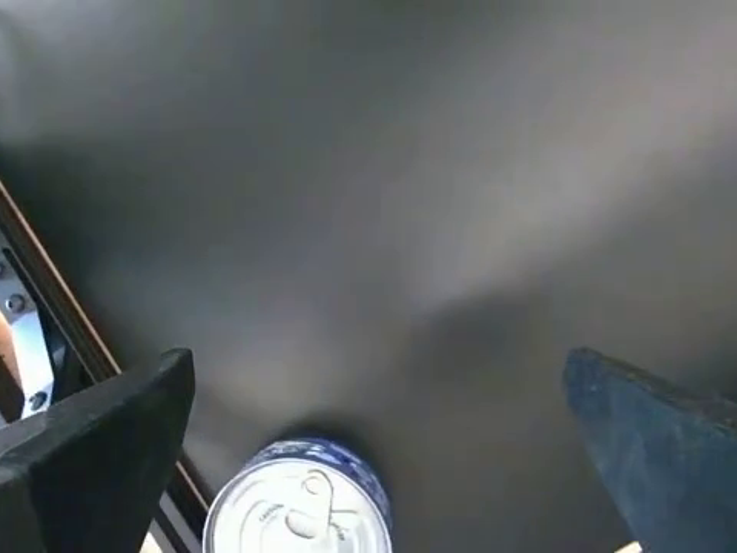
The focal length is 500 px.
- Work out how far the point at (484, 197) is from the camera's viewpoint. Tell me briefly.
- Its depth is about 9.8 inches.
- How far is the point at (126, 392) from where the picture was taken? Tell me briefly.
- Around 3.1 inches.
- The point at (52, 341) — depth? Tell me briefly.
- It's about 9.4 inches away.
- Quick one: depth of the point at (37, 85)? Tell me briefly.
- 10.3 inches, roughly.
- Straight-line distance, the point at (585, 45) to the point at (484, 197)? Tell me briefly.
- roughly 3.3 inches
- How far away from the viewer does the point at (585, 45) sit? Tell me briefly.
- Around 9.5 inches.
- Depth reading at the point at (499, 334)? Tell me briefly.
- Estimated at 9.9 inches.
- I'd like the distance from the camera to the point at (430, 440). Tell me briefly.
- Roughly 10.1 inches from the viewpoint.
